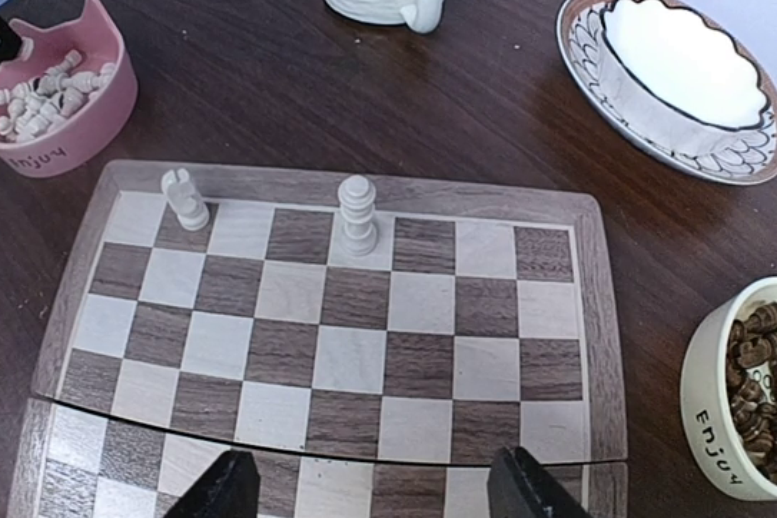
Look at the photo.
Please give the horizontal and the vertical move that line up the jaws with the checkered wooden chessboard seen at (112,477). Roughly is fine. -> left 12 centimeters, then down 9 centimeters
How much should the hand move in the plane normal to the approach direction to point right at the pink bowl seen at (46,156)? Roughly is fine. -> left 21 centimeters, then up 2 centimeters
How far sideways, vertically and forward or back is the white bowl seen at (717,448) from the tool tip? Roughly is fine. -> right 17 centimeters, then down 9 centimeters, then forward 6 centimeters
Going 7.9 centimeters along the direction the fingers point: short of the checkered wooden chessboard seen at (112,477) still? (Y/N) -> N
